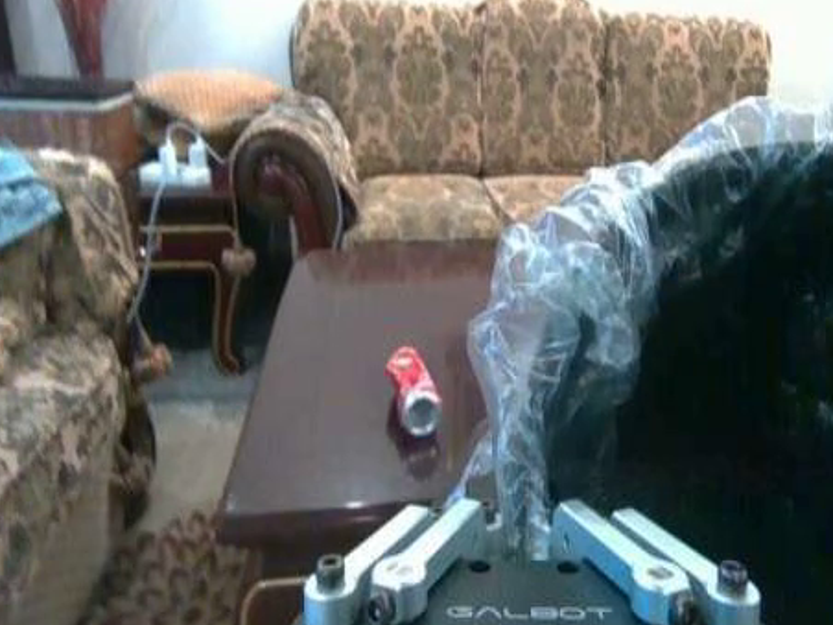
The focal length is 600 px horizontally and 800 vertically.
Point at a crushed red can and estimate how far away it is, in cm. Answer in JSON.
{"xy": [417, 397], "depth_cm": 86.4}
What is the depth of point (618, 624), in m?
0.12
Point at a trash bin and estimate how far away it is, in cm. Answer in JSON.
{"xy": [776, 338], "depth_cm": 25.6}
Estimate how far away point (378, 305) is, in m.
1.26
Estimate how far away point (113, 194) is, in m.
1.34
